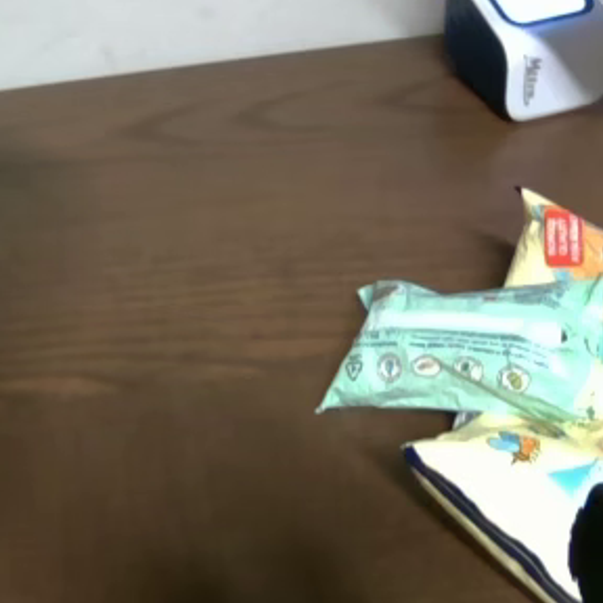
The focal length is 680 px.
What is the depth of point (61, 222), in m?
0.453
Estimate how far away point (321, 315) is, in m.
0.374
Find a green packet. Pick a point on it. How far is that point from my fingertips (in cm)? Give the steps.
Where the fingertips would meet: at (237, 522), depth ≈ 9.5 cm
Green packet: at (493, 352), depth ≈ 28.3 cm
Ahead = object depth − fingertip depth = 28.3 − 9.5 = 18.8 cm
Right of the fingertips ≈ 10.5 cm
Down from the fingertips ≈ -0.4 cm
Total distance = √(ahead² + right² + down²) = √(18.8² + 10.5² + (-0.4)²) = 21.5 cm
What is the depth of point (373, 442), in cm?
31.4
